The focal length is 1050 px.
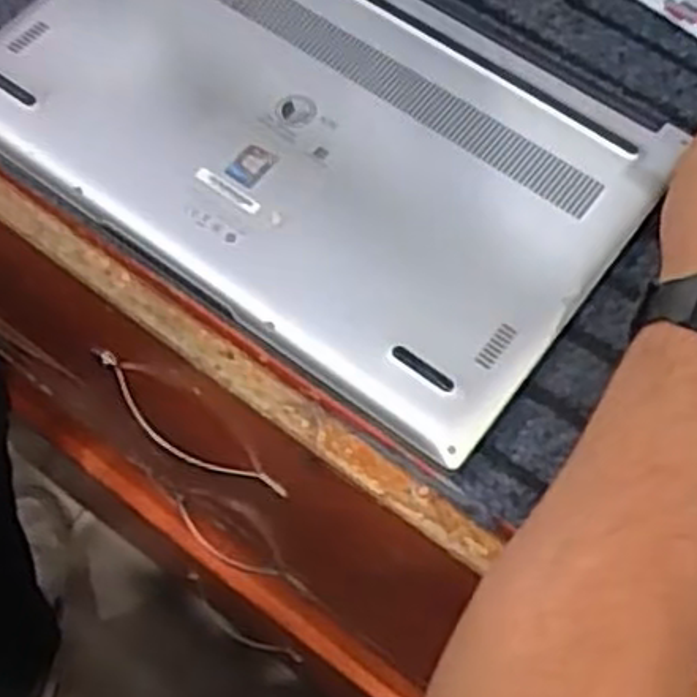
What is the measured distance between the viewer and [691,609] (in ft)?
1.213

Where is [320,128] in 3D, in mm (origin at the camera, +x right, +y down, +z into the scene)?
(-14, -108, 511)

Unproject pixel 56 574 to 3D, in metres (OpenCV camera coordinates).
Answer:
(-0.314, 0.243, 1.166)

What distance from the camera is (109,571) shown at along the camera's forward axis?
47.12 inches

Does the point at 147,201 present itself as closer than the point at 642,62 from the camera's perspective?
Yes

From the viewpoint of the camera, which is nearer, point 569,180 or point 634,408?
point 634,408

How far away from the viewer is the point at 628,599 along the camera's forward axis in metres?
0.362

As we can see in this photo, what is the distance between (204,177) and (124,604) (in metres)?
0.801

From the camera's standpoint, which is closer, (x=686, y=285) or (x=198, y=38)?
(x=686, y=285)

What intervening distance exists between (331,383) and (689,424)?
0.507 ft

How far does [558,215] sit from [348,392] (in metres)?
0.130

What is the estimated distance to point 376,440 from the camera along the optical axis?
1.511 ft

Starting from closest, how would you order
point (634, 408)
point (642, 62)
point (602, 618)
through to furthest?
1. point (602, 618)
2. point (634, 408)
3. point (642, 62)

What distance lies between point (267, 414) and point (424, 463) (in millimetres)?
72

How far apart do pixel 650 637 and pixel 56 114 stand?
0.359m

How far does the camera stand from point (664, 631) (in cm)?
36.0

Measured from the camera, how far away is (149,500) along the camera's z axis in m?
0.878

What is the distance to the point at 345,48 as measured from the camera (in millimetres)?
533

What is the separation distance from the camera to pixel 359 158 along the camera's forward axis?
0.502m

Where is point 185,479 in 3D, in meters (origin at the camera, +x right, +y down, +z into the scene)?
(-0.114, 0.091, 0.749)

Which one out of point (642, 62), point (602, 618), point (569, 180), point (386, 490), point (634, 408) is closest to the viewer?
point (602, 618)

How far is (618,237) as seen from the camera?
19.10 inches

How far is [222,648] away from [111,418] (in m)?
0.495
